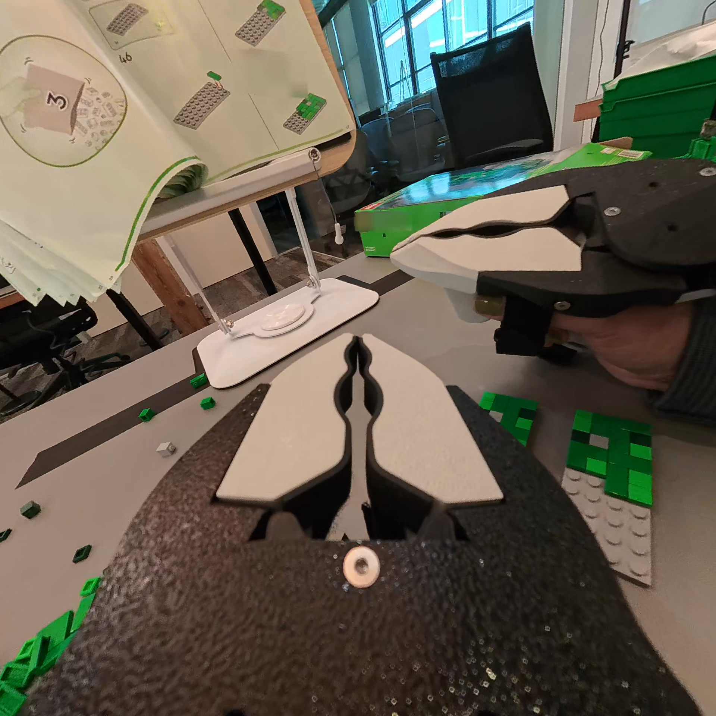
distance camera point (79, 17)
Roughly 22.5 centimeters.
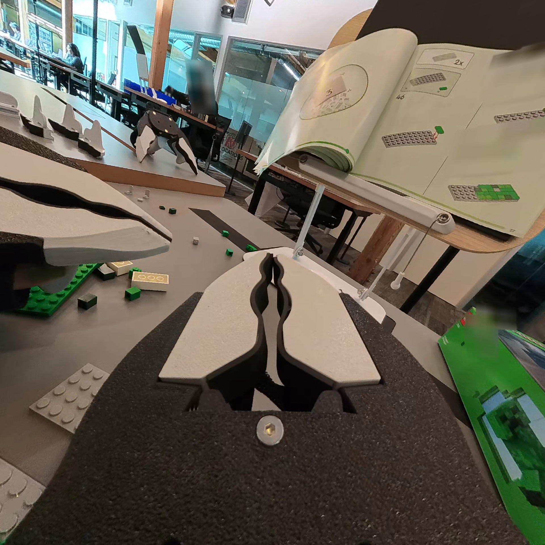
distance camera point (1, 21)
Roughly 402.4 centimeters.
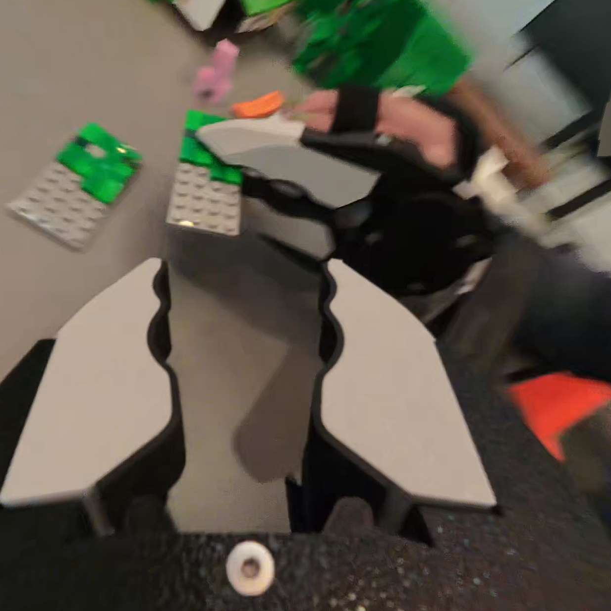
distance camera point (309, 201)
Roughly 21.8 centimeters.
